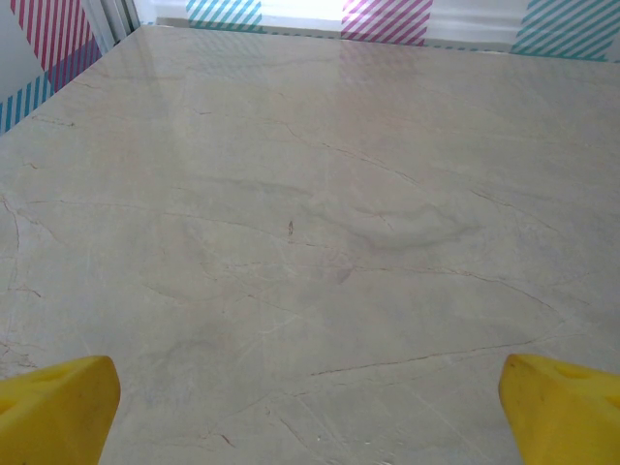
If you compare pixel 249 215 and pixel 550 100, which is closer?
pixel 249 215

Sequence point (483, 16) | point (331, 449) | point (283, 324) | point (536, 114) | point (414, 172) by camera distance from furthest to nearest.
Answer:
point (483, 16) > point (536, 114) > point (414, 172) > point (283, 324) > point (331, 449)

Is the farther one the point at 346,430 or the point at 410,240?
the point at 410,240

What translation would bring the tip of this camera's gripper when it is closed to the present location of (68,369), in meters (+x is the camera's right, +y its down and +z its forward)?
(-0.053, -0.005, -0.010)

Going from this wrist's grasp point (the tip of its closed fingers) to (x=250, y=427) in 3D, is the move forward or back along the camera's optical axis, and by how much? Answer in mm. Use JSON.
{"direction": "forward", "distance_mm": 48}

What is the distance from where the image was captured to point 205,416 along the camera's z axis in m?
0.14

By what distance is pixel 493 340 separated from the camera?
6.47 inches

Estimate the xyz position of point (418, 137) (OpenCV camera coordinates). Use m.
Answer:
(0.080, -0.068, 0.267)

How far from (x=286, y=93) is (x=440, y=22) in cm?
19.3

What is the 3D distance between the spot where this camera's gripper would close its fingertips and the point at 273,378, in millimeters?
66

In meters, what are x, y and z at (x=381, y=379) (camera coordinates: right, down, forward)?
(0.031, 0.059, 0.153)

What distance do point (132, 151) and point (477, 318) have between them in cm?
23.2

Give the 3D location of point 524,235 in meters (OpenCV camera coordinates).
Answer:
(0.120, 0.001, 0.205)

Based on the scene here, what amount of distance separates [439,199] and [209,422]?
16.9 cm

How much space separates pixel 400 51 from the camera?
1.193 ft

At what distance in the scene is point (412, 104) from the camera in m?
0.30

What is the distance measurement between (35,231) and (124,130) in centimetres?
10.0

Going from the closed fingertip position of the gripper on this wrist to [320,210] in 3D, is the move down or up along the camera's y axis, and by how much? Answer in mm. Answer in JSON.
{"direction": "up", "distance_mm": 48}

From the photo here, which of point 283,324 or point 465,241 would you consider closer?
point 283,324

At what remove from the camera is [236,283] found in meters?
0.18

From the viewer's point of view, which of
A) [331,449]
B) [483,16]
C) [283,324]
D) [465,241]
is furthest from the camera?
[483,16]

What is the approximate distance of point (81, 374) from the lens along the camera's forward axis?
81mm

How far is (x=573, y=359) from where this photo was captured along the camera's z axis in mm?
159

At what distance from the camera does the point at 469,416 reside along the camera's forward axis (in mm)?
144

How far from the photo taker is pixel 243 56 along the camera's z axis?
35.6 centimetres

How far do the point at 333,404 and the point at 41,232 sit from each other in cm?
18.0

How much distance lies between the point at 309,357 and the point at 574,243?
156 mm
